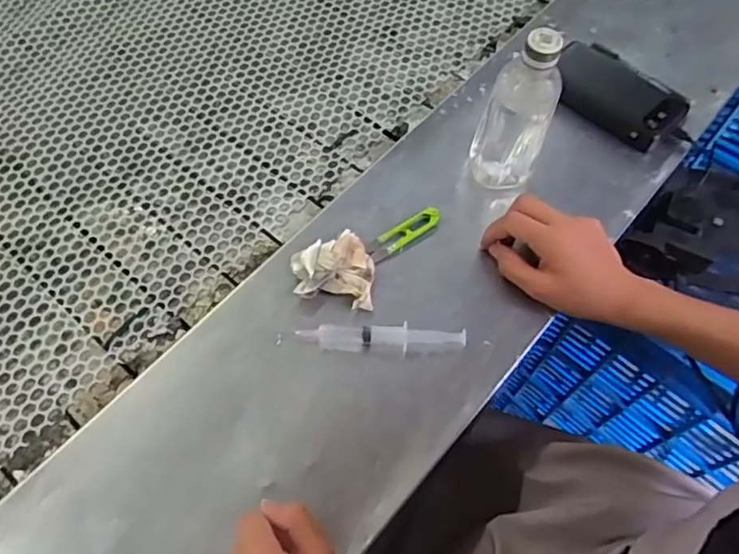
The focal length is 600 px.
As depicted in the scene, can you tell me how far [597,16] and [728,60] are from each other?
0.16 m

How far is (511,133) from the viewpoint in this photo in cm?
56.6

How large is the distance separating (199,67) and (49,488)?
531 millimetres

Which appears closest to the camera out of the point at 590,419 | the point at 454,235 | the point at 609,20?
the point at 454,235

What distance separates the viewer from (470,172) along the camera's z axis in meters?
0.64

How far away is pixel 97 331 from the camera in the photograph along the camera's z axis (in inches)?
22.94

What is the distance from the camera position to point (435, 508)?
1.873ft

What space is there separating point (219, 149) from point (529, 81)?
14.13 inches

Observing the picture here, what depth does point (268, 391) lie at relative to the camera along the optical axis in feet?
1.73

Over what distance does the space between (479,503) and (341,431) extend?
0.523 ft

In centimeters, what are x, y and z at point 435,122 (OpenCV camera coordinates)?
(7.3, -17.2, 67.4)

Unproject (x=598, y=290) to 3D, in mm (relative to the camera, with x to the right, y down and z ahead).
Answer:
(201, 12, 541)

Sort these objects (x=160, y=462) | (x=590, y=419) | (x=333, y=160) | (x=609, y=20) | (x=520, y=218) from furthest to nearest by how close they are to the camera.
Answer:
(x=590, y=419) > (x=609, y=20) > (x=333, y=160) > (x=520, y=218) > (x=160, y=462)

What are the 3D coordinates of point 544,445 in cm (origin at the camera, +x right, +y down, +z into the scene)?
(17.4, 16.9, 61.3)

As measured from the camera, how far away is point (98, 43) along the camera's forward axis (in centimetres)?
79.4

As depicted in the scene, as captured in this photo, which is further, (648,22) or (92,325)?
(648,22)

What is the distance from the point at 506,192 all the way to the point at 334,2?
40.8 cm

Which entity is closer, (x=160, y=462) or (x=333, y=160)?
(x=160, y=462)

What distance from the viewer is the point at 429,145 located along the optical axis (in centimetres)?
66.1

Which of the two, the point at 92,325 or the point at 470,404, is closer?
the point at 470,404

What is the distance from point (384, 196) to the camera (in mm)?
625

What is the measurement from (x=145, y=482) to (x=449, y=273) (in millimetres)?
334

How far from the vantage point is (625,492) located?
22.09 inches
